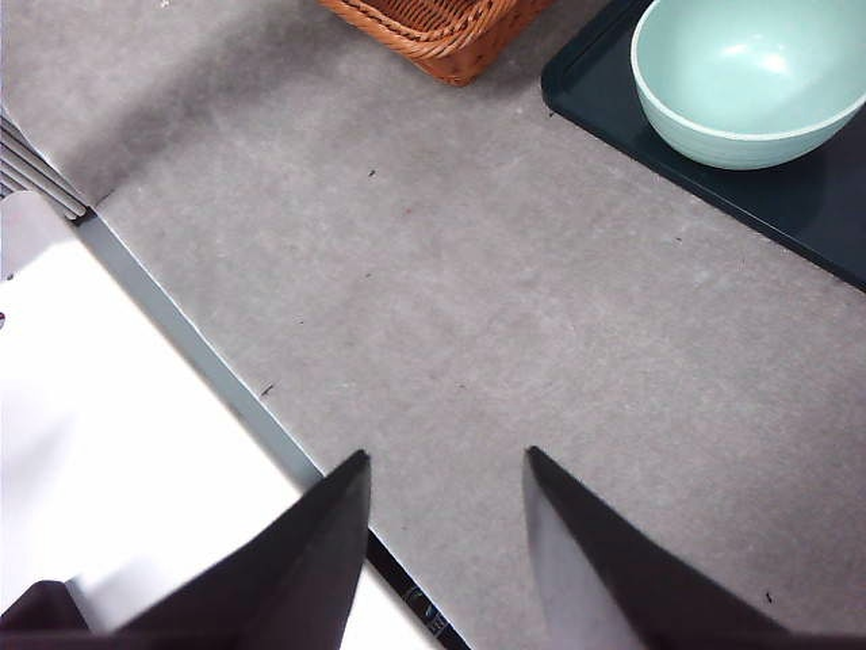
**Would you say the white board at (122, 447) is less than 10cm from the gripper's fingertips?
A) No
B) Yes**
A) No

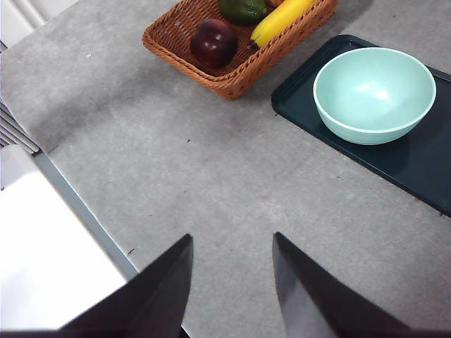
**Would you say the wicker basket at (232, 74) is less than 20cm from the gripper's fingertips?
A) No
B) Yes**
A) No

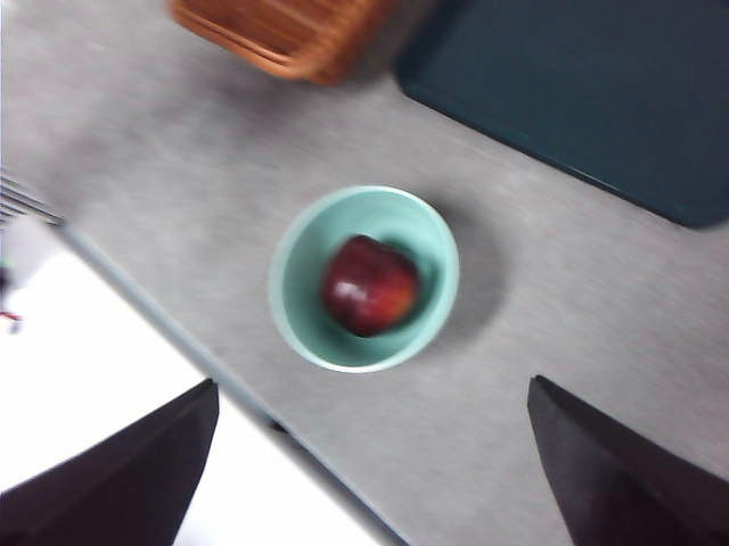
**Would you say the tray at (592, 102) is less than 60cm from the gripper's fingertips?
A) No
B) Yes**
B) Yes

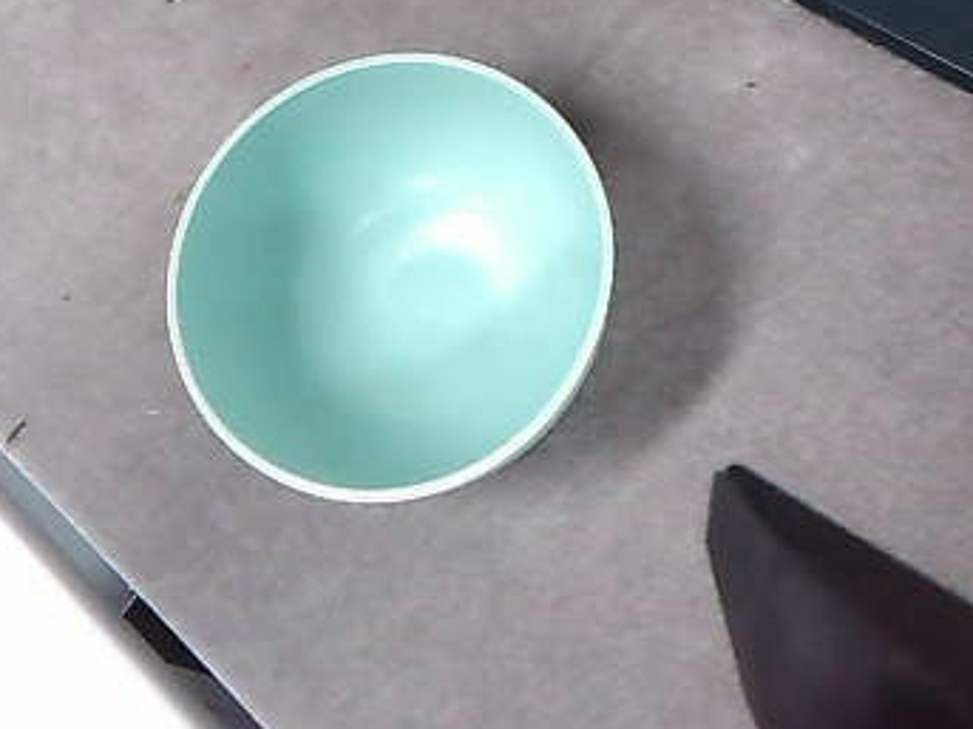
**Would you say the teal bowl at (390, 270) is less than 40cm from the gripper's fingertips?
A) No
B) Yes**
B) Yes

